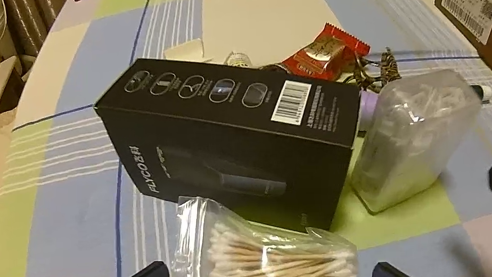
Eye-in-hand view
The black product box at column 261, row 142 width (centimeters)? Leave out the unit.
7.0
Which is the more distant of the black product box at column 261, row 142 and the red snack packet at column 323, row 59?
red snack packet
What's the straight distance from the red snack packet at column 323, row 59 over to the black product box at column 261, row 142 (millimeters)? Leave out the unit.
150
